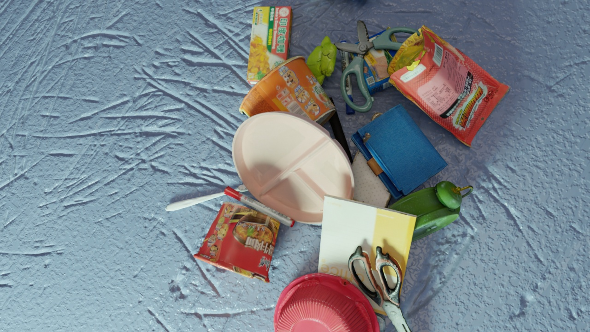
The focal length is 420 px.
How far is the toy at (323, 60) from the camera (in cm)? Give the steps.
Edge pixels: (336, 47), (312, 74)
True size parallel to the image plane: about 6.6 cm
Size in pixels = sqrt((336 - 312)^2 + (74 - 47)^2) = 36 px
Distance from the camera = focal length * true size / size in pixels = 420 * 6.6 / 36 = 77.0 cm
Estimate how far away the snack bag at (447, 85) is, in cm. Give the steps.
Edge pixels: (398, 50), (488, 117)
True size parallel to the image plane: about 18.8 cm
Size in pixels = sqrt((488 - 398)^2 + (117 - 50)^2) = 112 px
Distance from the camera = focal length * true size / size in pixels = 420 * 18.8 / 112 = 70.5 cm
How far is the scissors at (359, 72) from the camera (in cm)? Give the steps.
Edge pixels: (409, 27), (355, 111)
True size parallel to the image plane: about 17.4 cm
Size in pixels = sqrt((409 - 355)^2 + (111 - 27)^2) = 100 px
Distance from the camera = focal length * true size / size in pixels = 420 * 17.4 / 100 = 73.1 cm
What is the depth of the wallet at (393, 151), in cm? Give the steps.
Edge pixels: (374, 118), (421, 184)
True size parallel to the image plane: about 13.4 cm
Size in pixels = sqrt((421 - 374)^2 + (184 - 118)^2) = 81 px
Distance from the camera = focal length * true size / size in pixels = 420 * 13.4 / 81 = 69.5 cm
